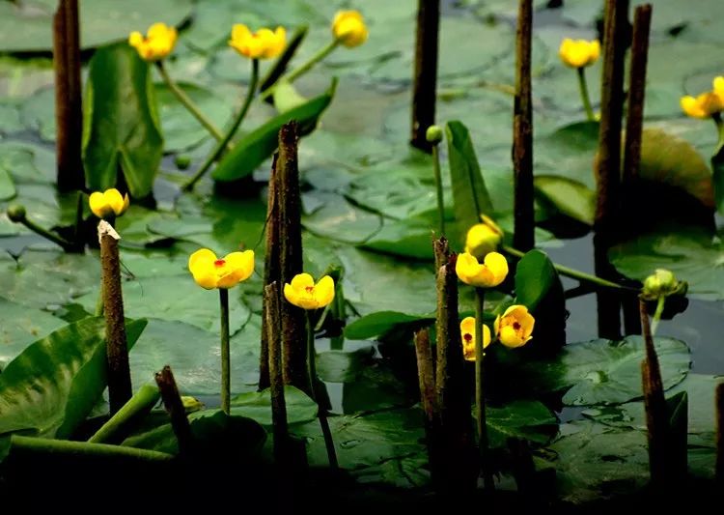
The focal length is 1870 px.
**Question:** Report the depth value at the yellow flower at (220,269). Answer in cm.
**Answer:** 156.8

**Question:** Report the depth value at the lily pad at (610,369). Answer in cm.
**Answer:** 173.5

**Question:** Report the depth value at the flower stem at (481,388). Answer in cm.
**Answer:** 154.8

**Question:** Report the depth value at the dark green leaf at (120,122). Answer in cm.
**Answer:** 210.6

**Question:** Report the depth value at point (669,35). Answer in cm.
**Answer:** 261.7

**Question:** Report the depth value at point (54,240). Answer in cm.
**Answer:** 197.7

